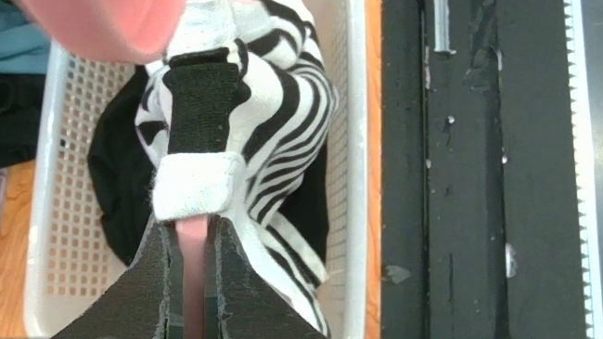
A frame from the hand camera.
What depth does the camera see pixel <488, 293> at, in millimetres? 525
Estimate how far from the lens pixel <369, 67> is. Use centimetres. 58.4
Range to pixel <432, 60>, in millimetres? 574
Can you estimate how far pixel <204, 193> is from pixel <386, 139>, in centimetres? 45.8
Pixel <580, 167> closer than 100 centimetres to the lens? yes
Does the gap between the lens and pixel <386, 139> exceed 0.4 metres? yes
